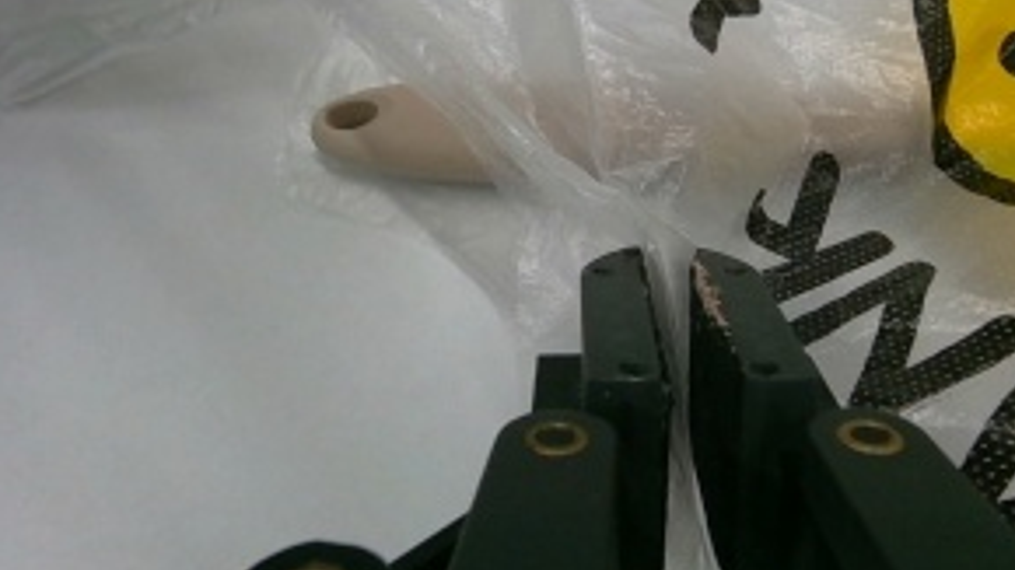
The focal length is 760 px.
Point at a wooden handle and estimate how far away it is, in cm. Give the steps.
Pixel: (390, 138)
Endpoints: (312, 123), (462, 138)
Size in the image = sqrt((462 - 312)**2 + (138 - 123)**2) = 151 px
Physical size ~ 3.3 cm
Depth = focal length * physical size / size in the image = 760 * 3.3 / 151 = 16.6 cm
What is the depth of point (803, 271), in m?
0.134
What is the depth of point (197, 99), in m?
0.186
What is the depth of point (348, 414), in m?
0.144
